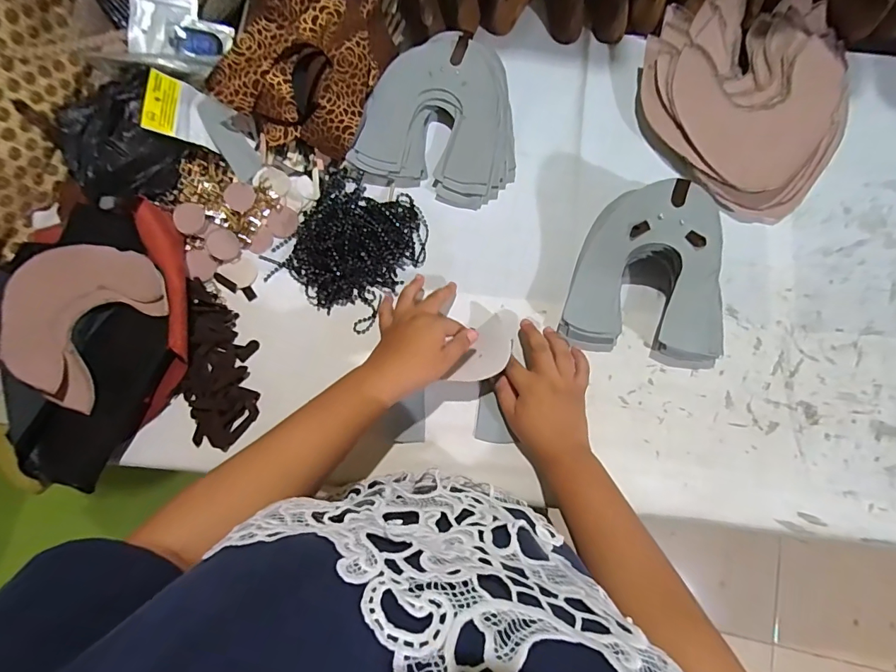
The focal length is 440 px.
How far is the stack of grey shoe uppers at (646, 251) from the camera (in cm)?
45.5
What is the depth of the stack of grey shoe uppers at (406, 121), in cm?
52.4
